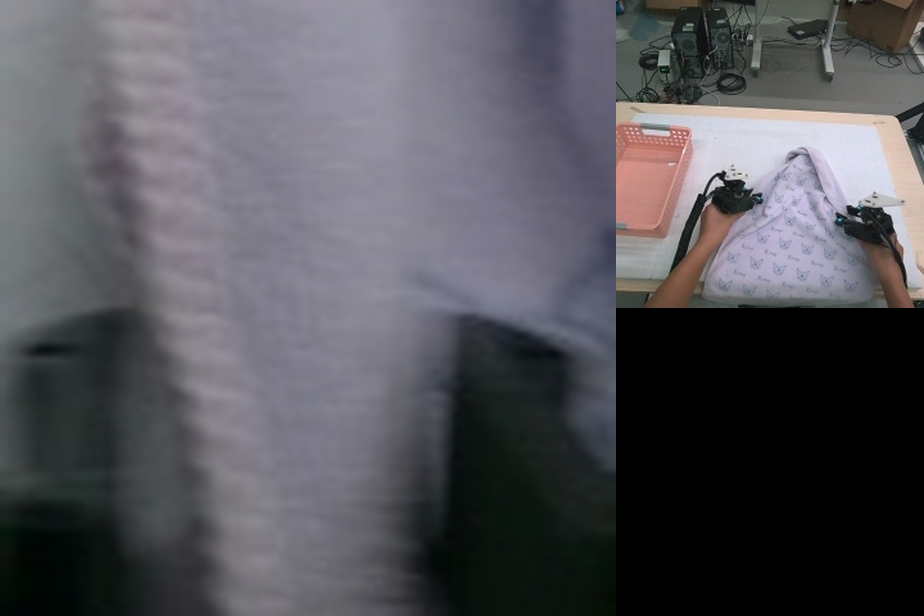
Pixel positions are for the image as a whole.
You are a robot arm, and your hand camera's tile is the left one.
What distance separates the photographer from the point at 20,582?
2.82 inches

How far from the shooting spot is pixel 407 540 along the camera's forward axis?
0.093 meters

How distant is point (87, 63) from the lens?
0.140m

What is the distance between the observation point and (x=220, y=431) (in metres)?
0.092

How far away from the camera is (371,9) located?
0.108 metres

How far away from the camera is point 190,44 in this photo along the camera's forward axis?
101 millimetres

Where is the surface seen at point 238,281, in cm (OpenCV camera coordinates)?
(-0.5, -0.2, 9.6)

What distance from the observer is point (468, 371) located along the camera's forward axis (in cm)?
9.3

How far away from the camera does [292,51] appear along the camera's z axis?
0.103 metres

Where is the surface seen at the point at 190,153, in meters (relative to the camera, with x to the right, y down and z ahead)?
(-0.009, -0.011, 0.099)

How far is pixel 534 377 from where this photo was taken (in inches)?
3.65

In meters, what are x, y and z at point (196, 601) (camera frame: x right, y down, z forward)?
(-0.008, 0.021, 0.091)
